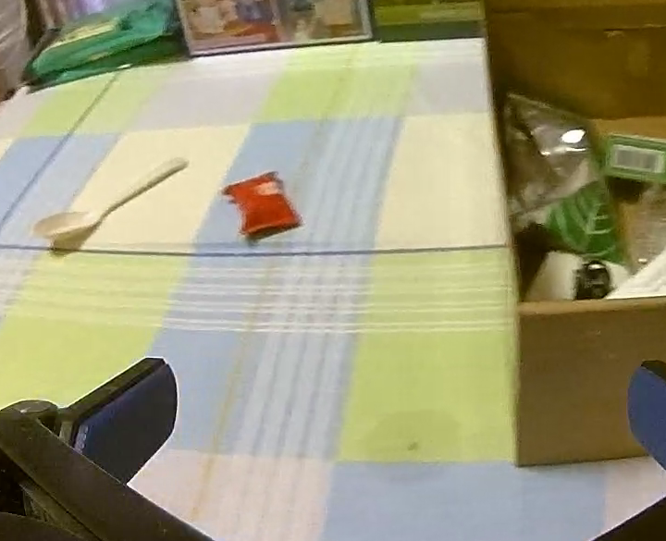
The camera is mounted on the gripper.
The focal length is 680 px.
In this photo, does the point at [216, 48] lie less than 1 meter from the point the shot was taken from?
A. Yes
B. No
A. Yes
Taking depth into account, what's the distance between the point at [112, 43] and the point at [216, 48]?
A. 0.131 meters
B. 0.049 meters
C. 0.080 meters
A. 0.131 meters
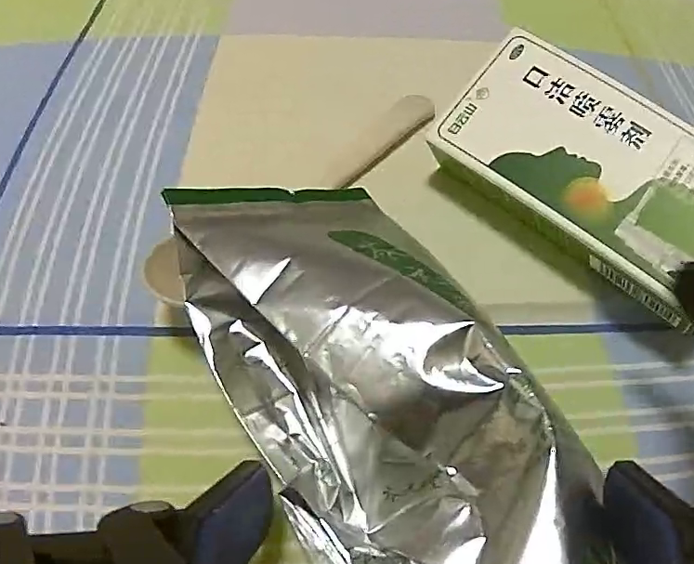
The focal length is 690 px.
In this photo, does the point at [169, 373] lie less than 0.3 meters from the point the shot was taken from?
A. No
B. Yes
B. Yes
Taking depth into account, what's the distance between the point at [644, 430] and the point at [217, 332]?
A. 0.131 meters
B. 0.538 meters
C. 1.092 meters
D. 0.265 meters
A. 0.131 meters
